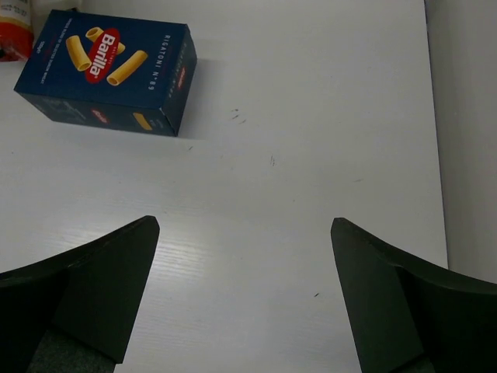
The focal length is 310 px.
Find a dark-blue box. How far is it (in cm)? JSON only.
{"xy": [106, 71], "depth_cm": 38.5}
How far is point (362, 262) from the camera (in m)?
0.106
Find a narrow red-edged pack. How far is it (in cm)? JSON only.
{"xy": [16, 30], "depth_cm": 39.7}
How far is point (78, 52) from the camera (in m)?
0.395
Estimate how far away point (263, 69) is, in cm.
47.4
